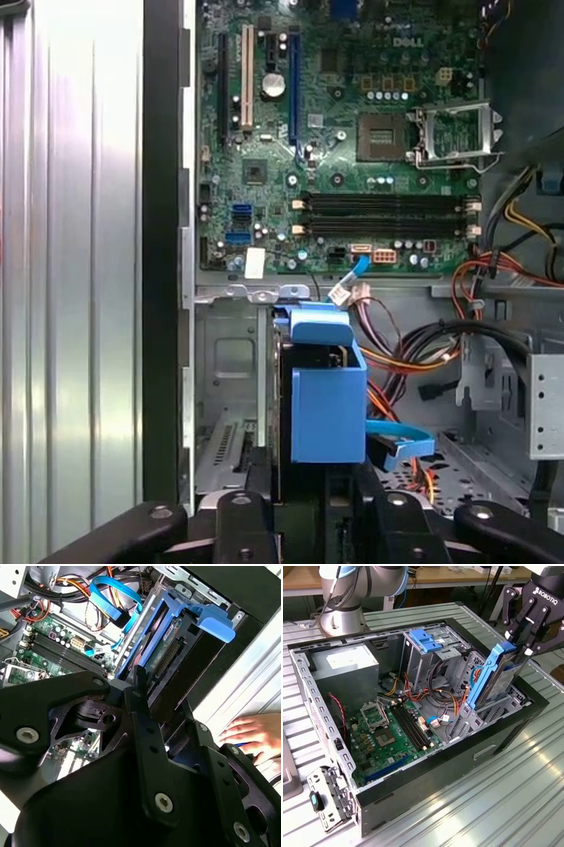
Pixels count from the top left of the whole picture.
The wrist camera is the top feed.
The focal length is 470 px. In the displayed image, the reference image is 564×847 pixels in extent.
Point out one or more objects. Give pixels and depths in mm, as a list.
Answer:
- disk (325, 395): 118 mm

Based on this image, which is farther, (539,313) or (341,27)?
(341,27)

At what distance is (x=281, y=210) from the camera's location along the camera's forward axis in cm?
40.1

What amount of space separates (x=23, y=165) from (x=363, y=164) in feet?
0.998

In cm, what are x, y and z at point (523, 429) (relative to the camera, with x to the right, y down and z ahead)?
(17.8, 10.9, 33.7)

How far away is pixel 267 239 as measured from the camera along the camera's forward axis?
402 mm

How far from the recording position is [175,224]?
24.6 cm

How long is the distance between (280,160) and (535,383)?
0.260 meters

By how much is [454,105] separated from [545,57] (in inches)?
3.23

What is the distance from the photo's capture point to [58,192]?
41.9cm

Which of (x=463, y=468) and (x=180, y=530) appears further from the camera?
(x=463, y=468)

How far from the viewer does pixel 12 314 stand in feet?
1.370

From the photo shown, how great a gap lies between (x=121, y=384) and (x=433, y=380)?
0.929ft

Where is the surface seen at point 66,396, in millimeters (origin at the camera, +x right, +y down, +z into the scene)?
(-196, 104, 419)

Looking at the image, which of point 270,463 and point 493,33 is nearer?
point 270,463

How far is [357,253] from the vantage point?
0.399 metres

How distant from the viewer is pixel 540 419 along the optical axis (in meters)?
0.261

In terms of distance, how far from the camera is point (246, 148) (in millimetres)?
402
